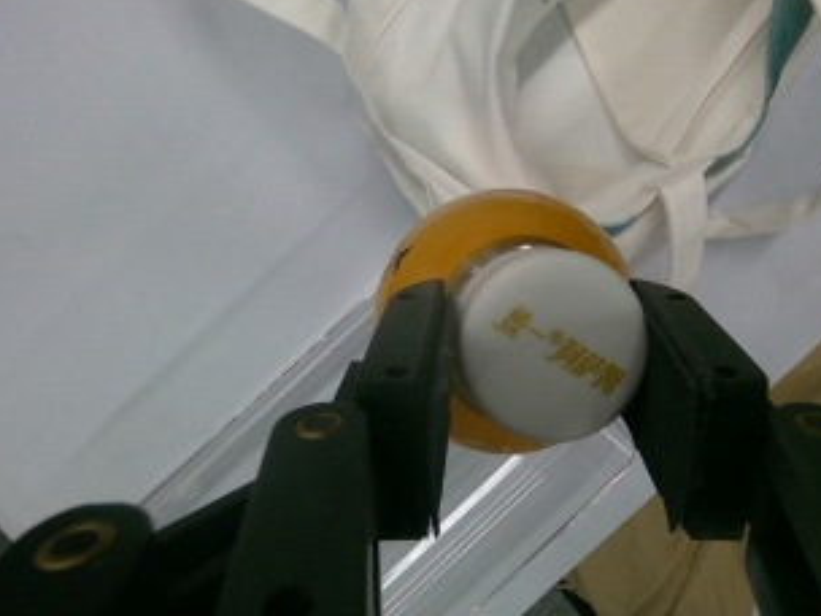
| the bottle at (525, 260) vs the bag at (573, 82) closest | bottle |
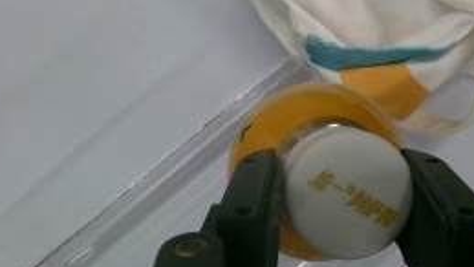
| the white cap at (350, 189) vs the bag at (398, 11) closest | white cap |
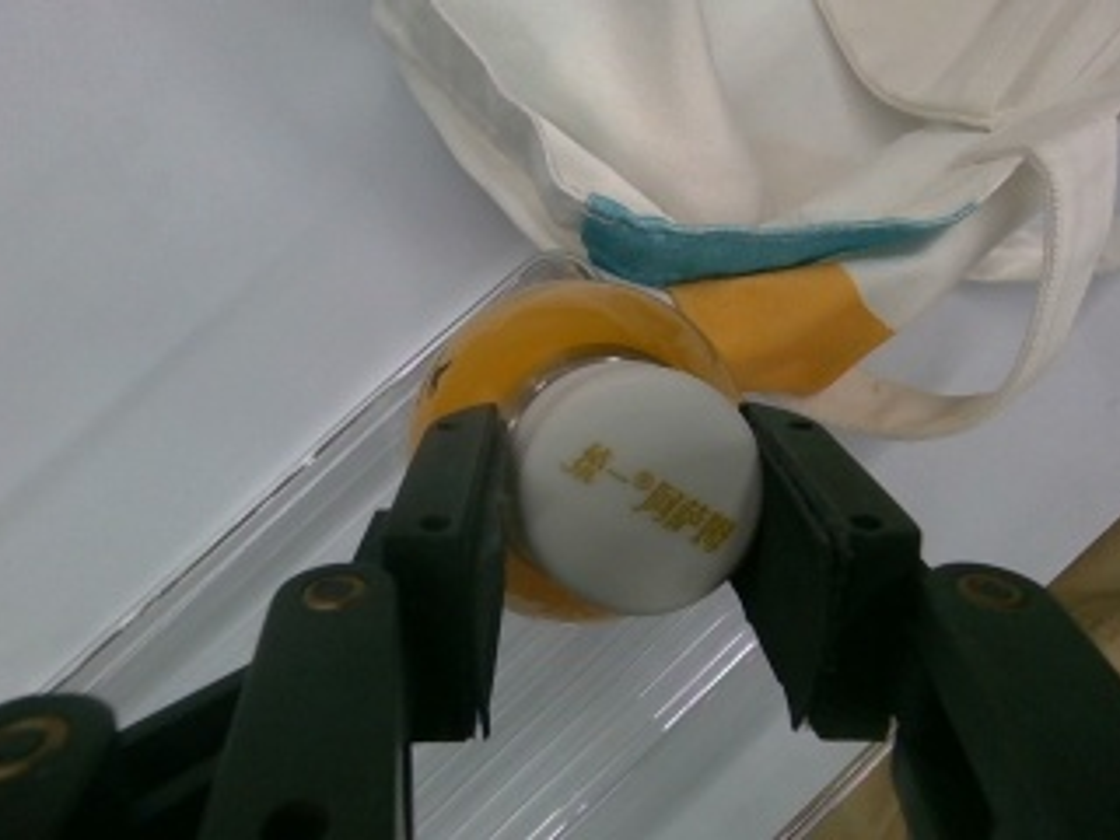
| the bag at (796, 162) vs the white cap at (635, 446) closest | white cap |
